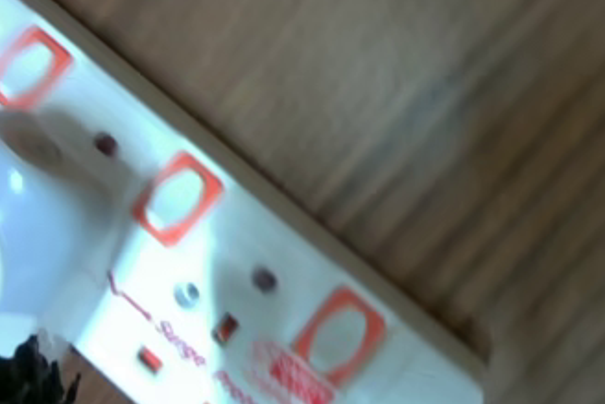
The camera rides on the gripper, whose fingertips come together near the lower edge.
The distance from the camera to the power strip is 148 mm.
Relative to my fingers, the power strip is on my left.
